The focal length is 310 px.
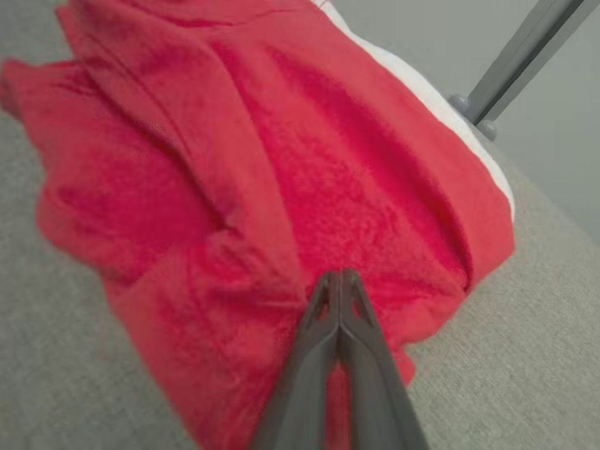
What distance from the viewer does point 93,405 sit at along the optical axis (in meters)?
0.09

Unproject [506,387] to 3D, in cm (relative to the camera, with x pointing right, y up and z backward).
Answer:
(8.8, -6.9, -11.8)

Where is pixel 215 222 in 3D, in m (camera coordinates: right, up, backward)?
(-0.028, 0.001, -0.108)

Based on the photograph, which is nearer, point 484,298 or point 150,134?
point 150,134

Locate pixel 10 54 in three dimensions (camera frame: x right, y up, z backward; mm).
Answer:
(-131, 78, -153)

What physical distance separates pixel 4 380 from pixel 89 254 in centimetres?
4.1

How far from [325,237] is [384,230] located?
2.3 cm

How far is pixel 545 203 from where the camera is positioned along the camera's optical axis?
8.60 inches

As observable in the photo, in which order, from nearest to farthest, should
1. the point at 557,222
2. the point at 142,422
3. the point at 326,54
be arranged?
1. the point at 142,422
2. the point at 326,54
3. the point at 557,222

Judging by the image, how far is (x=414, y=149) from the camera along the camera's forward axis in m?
0.12

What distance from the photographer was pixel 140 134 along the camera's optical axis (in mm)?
118

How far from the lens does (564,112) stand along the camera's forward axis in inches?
16.93

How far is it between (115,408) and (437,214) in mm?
121

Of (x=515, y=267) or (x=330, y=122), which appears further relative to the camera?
(x=515, y=267)

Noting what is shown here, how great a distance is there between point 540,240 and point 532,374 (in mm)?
99

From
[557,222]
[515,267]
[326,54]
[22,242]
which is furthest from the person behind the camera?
[557,222]

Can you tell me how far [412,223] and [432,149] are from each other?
32mm

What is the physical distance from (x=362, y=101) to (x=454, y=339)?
0.11 m

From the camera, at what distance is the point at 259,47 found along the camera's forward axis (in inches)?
5.12

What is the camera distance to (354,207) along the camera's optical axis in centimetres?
11.7

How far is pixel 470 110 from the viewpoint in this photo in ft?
1.78

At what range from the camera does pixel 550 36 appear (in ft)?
1.37

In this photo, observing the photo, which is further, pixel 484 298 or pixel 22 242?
pixel 484 298
